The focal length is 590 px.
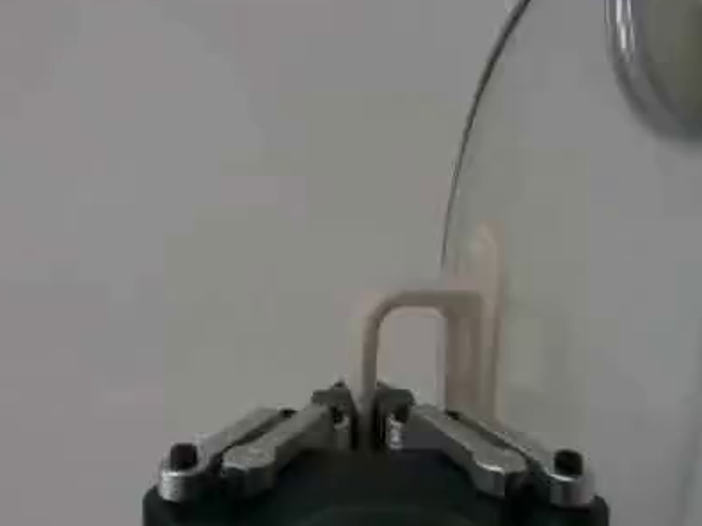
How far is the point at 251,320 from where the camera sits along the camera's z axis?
0.59 metres

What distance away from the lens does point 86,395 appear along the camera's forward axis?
61.6 centimetres

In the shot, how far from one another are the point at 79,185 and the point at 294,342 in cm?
26.2

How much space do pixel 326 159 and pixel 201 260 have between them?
0.16 meters

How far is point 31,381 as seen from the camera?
2.011 feet

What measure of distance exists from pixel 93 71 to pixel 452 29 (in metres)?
0.33

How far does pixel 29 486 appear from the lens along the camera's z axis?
25.37 inches

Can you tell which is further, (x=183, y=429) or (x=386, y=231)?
(x=183, y=429)

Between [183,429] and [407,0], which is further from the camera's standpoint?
[183,429]

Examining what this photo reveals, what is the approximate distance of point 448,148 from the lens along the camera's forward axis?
537 mm

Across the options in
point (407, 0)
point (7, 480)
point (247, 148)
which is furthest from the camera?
point (7, 480)

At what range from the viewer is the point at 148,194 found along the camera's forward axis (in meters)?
0.56

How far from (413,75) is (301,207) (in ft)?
0.52

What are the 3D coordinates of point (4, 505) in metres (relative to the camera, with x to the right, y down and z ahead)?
(-0.393, 0.274, 0.652)

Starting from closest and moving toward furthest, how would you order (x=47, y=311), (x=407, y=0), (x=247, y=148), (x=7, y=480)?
1. (x=407, y=0)
2. (x=247, y=148)
3. (x=47, y=311)
4. (x=7, y=480)

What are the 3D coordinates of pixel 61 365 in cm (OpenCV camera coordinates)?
(-30.5, 10.7, 60.7)

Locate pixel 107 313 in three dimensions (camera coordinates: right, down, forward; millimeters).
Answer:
(-249, 52, 592)

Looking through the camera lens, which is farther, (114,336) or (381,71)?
(114,336)

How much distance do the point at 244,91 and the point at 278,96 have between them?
3.2 cm

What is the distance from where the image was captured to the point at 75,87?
54.2 centimetres

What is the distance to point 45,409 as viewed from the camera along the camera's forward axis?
621mm

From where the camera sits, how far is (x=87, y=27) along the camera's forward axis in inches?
20.78

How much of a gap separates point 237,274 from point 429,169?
212 mm
